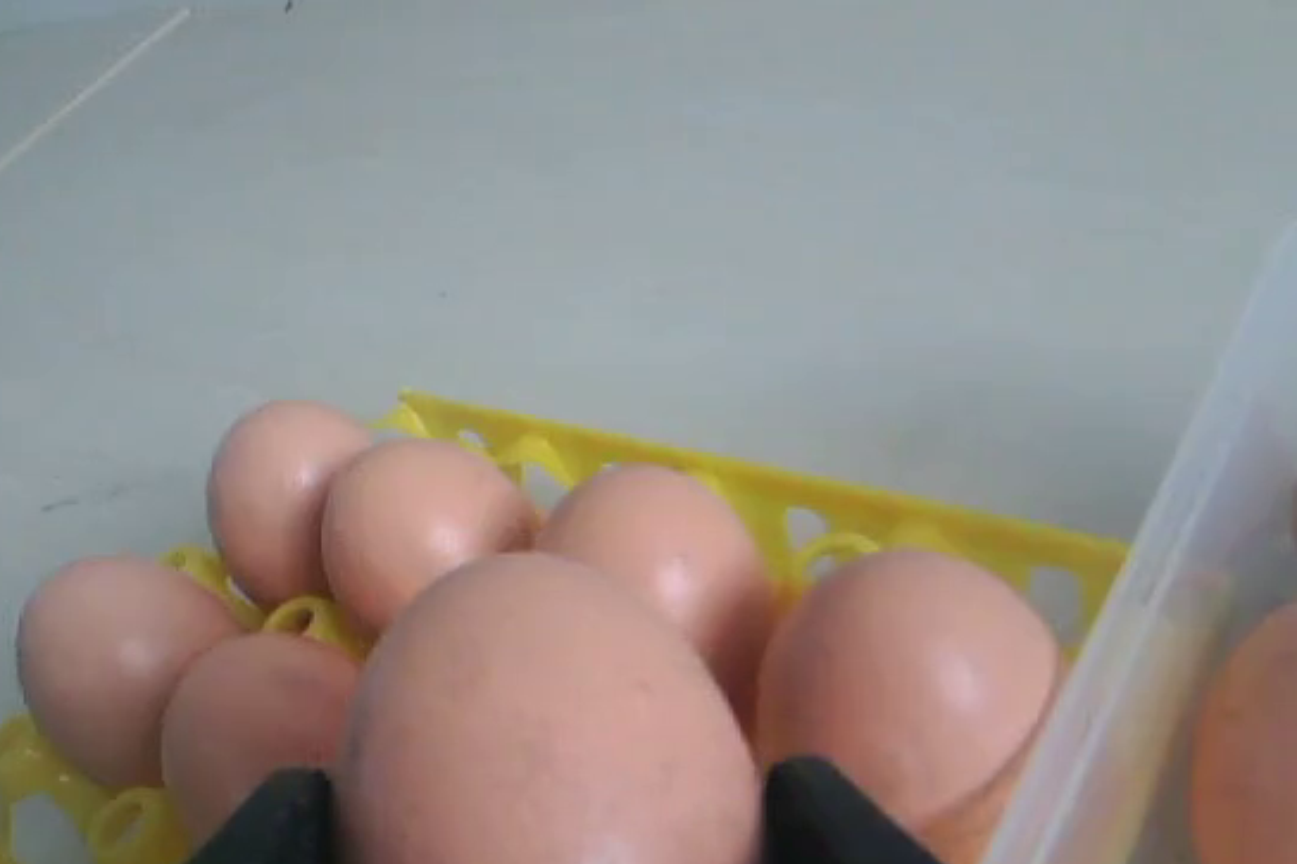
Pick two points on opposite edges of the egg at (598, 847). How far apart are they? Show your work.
True span ≈ 3.8 cm
Edges: (339, 847), (760, 847)
Span in pixels = 760 - 339 = 421 px
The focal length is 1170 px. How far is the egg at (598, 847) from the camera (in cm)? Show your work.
Distance from the camera = focal length × true span / span in pixels = 1170 × 3.8 / 421 = 10.6 cm
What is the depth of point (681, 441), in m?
0.299
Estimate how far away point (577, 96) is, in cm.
45.6
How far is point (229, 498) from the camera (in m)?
0.233
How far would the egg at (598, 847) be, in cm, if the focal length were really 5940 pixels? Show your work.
Distance from the camera = focal length × true span / span in pixels = 5940 × 3.8 / 421 = 53.6 cm
